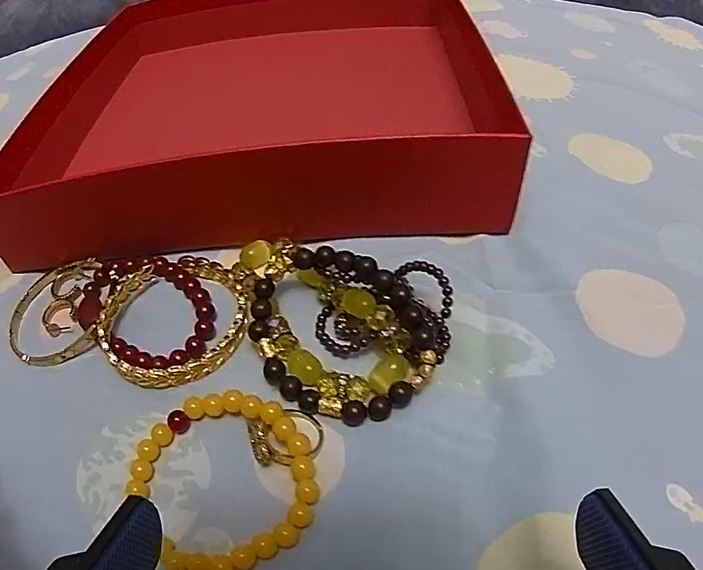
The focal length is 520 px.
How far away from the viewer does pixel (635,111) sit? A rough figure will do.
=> roughly 29 centimetres
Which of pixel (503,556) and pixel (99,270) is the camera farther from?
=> pixel (99,270)
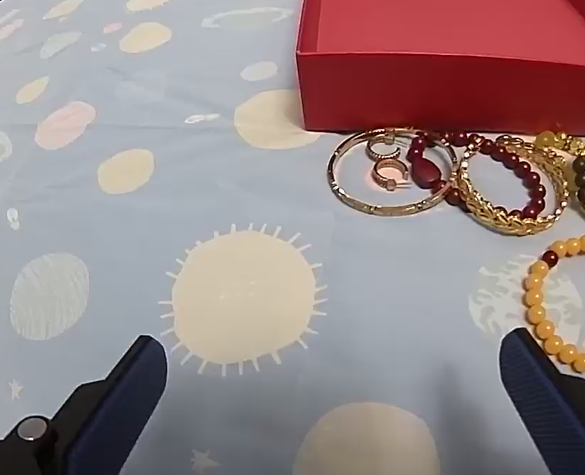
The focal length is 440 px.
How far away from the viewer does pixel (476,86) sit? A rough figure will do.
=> roughly 19 centimetres
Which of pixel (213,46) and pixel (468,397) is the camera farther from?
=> pixel (213,46)
